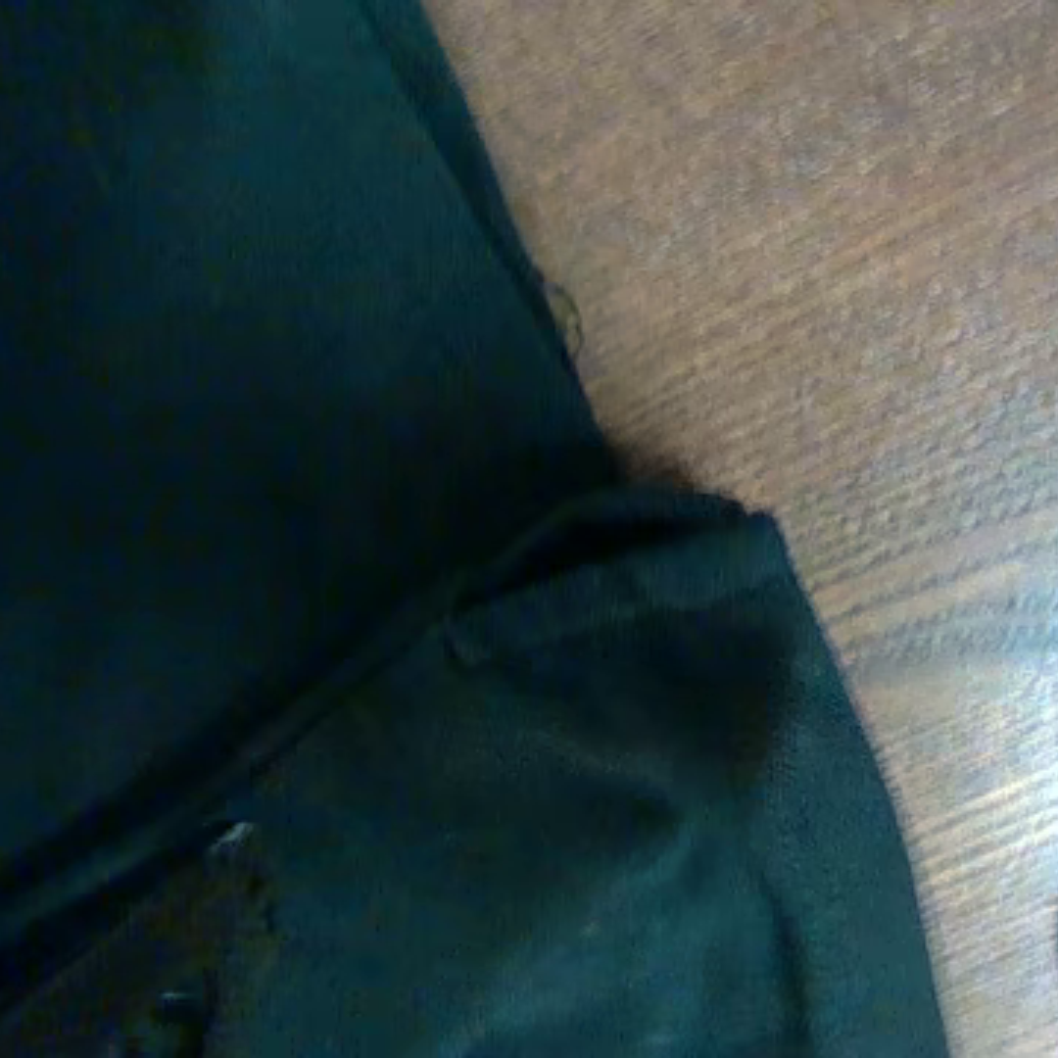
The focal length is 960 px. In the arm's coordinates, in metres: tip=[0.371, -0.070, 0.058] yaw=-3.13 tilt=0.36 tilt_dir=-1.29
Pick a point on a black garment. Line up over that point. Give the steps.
Black garment: pixel (166, 427)
Spot straight below the gripper: (703, 711)
Error right in the picture ≈ -0.094 m
Error up in the picture ≈ 0.046 m
Picture right, in the arm's axes = (cos(yaw), sin(yaw)) = (cos(-3.13), sin(-3.13)) = (-1.000, -0.012)
Picture up, in the arm's axes = (-sin(yaw), cos(yaw)) = (0.012, -1.000)
Move = error right * picture right + error up * picture up = -0.094 * (-1.000, -0.012) + 0.046 * (0.012, -1.000) = (0.095, -0.045) m
Goal = tip + move = (0.371, -0.070) + (0.095, -0.045) = (0.466, -0.115) m
Distance to move = sqrt(0.095^2 + (-0.045)^2) = 0.105 m
Lined up already (within 0.02 m)? 0.105 >= 0.02, so no
